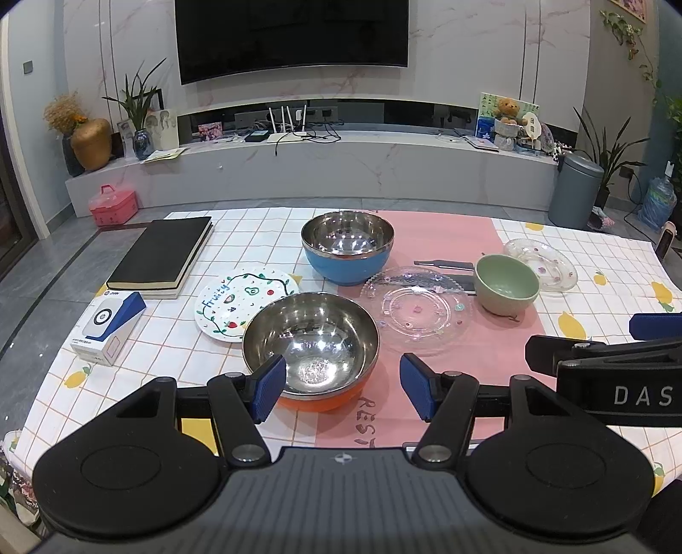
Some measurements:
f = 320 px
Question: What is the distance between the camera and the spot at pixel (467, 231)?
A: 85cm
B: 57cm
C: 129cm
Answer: B

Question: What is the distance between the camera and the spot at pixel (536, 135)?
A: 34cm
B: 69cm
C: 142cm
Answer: C

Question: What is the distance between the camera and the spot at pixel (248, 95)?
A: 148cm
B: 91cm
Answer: A

